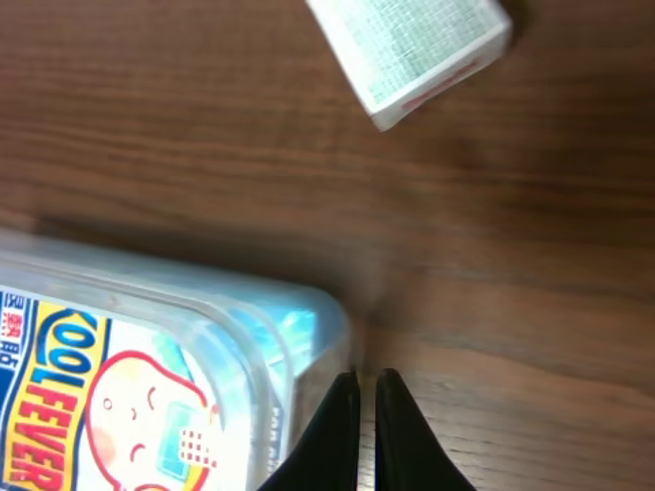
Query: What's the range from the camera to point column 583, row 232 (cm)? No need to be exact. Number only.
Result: 15
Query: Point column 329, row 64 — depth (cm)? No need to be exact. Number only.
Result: 18
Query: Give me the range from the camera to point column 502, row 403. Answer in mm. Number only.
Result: 157
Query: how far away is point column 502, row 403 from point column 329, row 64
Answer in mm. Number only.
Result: 147
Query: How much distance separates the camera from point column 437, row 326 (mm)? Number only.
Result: 165
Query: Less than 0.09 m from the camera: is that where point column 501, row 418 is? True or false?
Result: False
